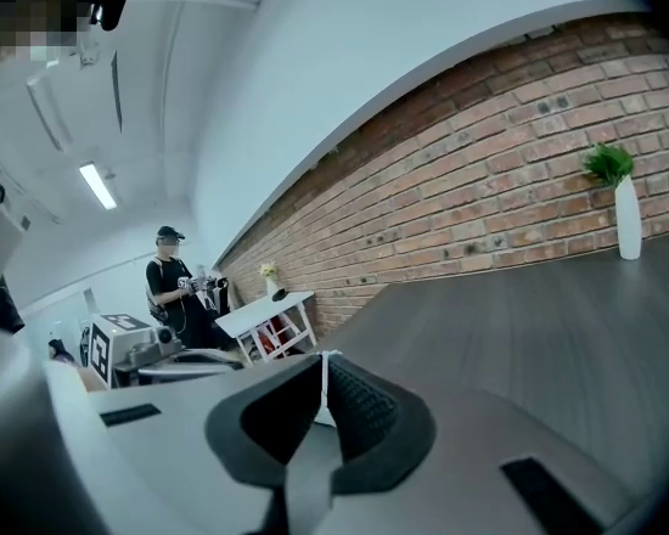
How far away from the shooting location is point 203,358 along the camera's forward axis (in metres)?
0.18

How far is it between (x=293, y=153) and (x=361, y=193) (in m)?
0.40

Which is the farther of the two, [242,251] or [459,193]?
[242,251]

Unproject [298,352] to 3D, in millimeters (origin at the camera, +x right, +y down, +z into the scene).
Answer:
(-370, 889, 1803)

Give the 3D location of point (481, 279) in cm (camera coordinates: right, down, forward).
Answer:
(48.6, 3.9, 52.2)

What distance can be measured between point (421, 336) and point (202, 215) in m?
3.38

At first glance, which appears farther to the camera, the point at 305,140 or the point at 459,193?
the point at 305,140

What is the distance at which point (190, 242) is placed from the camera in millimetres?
3239

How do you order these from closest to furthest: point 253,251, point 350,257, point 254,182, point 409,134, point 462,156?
point 462,156
point 409,134
point 350,257
point 254,182
point 253,251

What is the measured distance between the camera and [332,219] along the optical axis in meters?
0.96

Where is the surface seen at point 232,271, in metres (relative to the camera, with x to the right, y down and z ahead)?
(-1.607, 0.070, 2.668)

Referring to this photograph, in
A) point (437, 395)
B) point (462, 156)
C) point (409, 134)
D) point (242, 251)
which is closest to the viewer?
point (437, 395)

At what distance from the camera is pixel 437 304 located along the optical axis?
19.80 inches

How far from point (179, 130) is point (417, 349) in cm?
324.4

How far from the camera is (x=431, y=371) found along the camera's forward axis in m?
0.29

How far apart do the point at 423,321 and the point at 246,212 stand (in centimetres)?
143.3

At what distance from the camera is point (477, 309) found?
39.3cm

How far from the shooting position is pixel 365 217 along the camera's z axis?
2.693 ft

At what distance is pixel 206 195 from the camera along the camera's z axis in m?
2.10

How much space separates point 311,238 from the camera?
3.704ft

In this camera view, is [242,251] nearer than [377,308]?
No

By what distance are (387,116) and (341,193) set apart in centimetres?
40.2

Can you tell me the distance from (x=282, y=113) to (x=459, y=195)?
0.91 m
